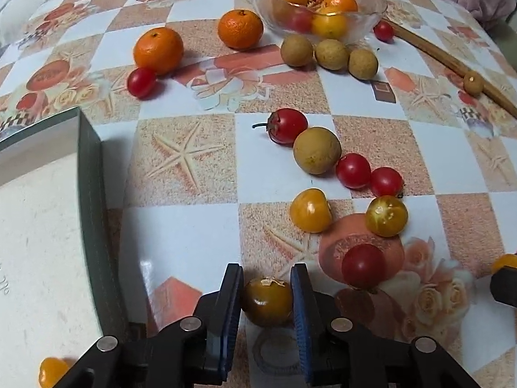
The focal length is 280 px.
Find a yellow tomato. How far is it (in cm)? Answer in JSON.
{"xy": [310, 213], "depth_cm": 13.1}
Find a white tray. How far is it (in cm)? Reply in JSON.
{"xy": [39, 275], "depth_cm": 11.3}
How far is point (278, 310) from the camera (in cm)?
10.8
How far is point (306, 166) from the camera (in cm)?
14.6
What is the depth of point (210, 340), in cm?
7.3
